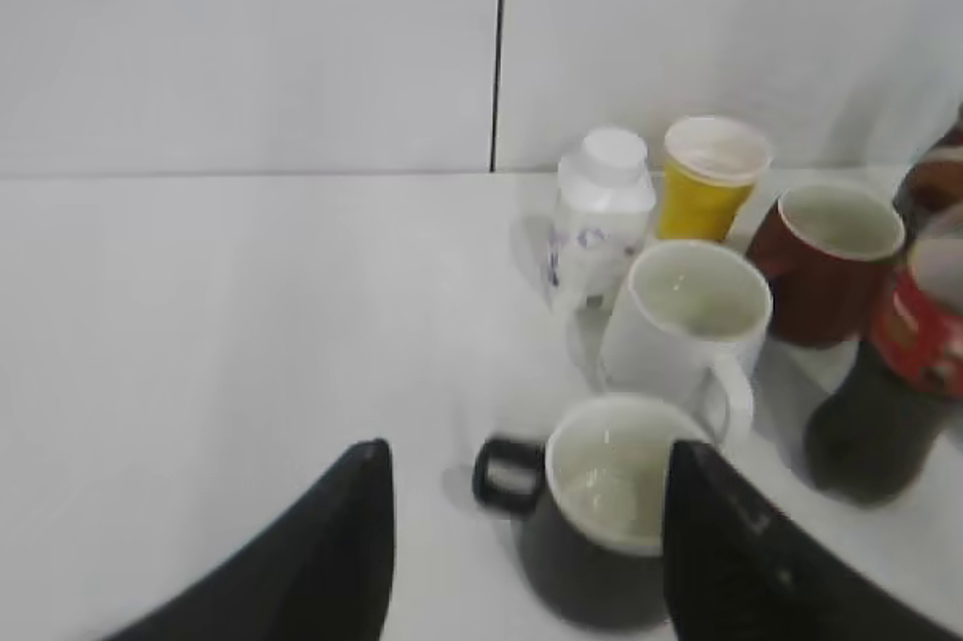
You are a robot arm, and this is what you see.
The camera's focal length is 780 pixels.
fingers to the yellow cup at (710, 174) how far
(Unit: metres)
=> about 0.423 m
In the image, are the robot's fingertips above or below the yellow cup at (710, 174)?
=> below
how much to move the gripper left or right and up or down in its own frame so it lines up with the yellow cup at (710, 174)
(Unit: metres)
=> 0.124 m right / 0.037 m down
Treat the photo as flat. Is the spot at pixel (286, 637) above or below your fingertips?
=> below
